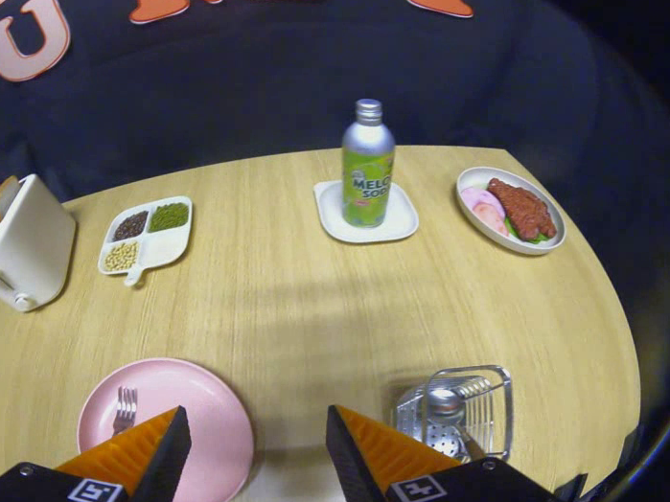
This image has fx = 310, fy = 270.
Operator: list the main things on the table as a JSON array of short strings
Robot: ["white toaster-like appliance", "divided dish with seeds or beans", "melon soda bottle", "white square dish", "bowl of food", "pink plate", "fork", "wire basket with utensils"]
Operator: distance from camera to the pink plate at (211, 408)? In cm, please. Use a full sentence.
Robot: The pink plate at (211, 408) sits 25.6 cm from the camera.
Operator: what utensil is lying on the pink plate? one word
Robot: Fork
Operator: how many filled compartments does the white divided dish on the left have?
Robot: Three of its compartments are filled.
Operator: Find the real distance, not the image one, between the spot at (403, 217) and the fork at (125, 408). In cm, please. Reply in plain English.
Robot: Straight-line distance, the spot at (403, 217) to the fork at (125, 408): 46.8 cm.
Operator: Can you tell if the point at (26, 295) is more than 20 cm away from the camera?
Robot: Yep.
